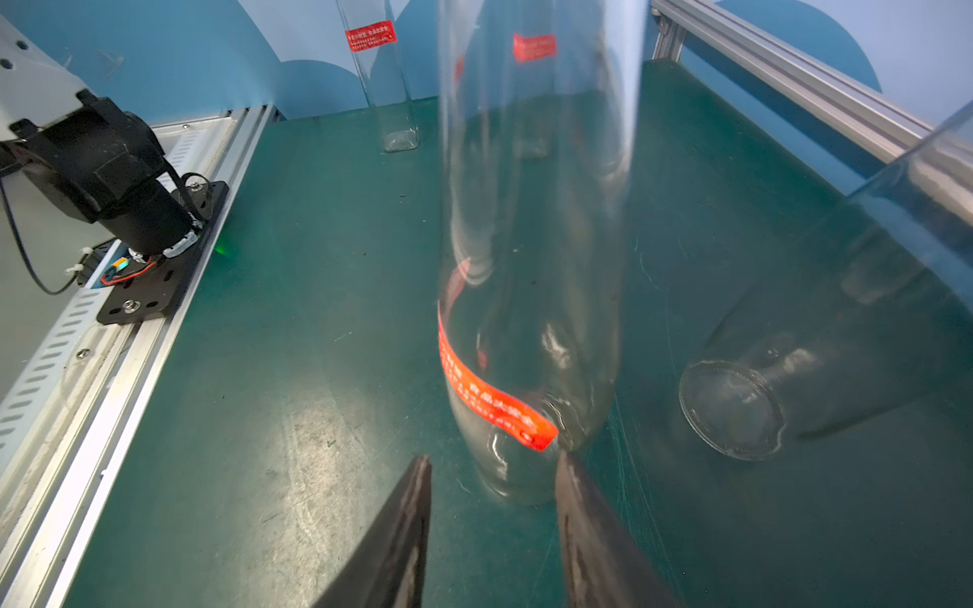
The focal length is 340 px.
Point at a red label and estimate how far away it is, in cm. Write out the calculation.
Pixel: (376, 34)
Edges: (348, 42), (393, 30)
Apparent size = sqrt((393 - 348)^2 + (42 - 30)^2) = 47 px
Real size: about 5.5 cm
Distance from the camera = focal length * real size / apparent size = 340 * 5.5 / 47 = 39.8 cm
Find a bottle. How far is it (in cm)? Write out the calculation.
Pixel: (390, 77)
Edges: (360, 78), (402, 67)
Apparent size = sqrt((402 - 360)^2 + (78 - 67)^2) = 43 px
Real size: about 5.4 cm
Distance from the camera = focal length * real size / apparent size = 340 * 5.4 / 43 = 42.7 cm
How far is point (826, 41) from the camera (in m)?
0.413
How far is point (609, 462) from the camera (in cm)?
24.9
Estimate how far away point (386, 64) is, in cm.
41.7
